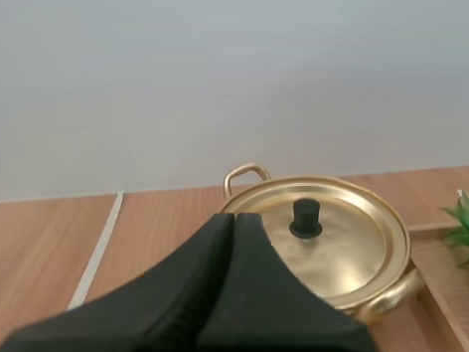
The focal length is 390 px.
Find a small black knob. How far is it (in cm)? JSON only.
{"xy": [305, 226], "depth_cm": 32.0}
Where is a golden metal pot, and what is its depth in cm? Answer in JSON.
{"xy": [352, 261], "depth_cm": 30.1}
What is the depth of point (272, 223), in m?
0.344
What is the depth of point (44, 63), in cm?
44.2
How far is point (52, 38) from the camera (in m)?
0.431
